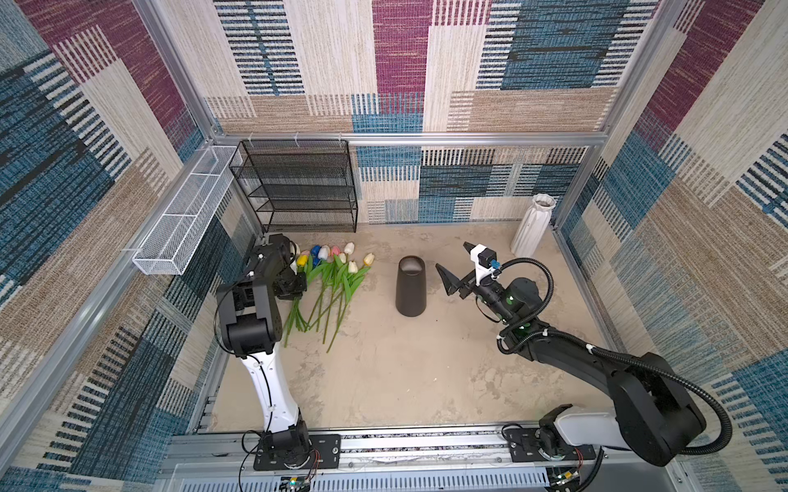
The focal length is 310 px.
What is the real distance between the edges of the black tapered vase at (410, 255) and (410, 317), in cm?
22.3
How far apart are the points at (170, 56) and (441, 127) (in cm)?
73.2
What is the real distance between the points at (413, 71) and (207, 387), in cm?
105.8
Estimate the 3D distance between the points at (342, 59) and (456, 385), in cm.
91.6
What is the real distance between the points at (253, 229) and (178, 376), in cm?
59.9
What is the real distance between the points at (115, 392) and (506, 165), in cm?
121.2
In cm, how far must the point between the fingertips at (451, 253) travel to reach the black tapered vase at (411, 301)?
26.5
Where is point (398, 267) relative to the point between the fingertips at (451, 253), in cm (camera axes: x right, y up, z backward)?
-13.0, -3.7, -7.8
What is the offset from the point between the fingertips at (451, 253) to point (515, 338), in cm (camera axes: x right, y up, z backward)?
11.5, -17.7, 12.0
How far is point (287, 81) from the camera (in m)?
0.85
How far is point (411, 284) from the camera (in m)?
0.90
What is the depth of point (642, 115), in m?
0.85
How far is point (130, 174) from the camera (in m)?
0.67
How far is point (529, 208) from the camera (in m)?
1.00
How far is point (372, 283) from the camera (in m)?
1.06
